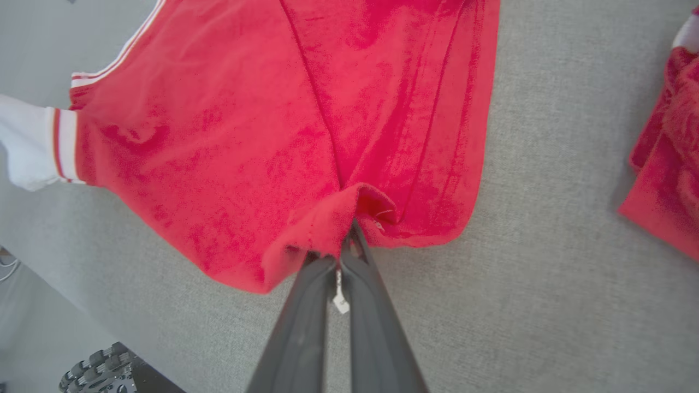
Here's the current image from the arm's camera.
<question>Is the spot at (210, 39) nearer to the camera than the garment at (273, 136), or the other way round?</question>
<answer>the garment at (273, 136)</answer>
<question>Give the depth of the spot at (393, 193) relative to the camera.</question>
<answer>16.3 centimetres</answer>
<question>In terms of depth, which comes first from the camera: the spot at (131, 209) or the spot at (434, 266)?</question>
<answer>the spot at (434, 266)</answer>
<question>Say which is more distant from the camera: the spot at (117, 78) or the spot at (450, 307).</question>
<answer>the spot at (117, 78)</answer>
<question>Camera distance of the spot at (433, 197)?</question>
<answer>16.0 centimetres</answer>
